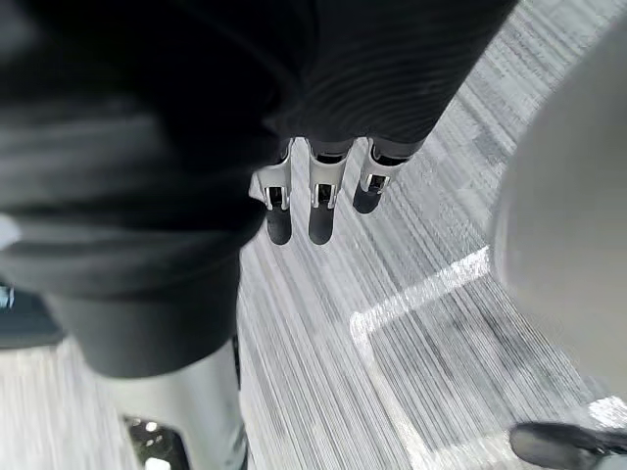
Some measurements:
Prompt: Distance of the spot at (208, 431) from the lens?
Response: 0.060 m.

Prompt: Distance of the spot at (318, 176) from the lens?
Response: 0.137 m.

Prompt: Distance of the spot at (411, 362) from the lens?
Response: 0.546 m.

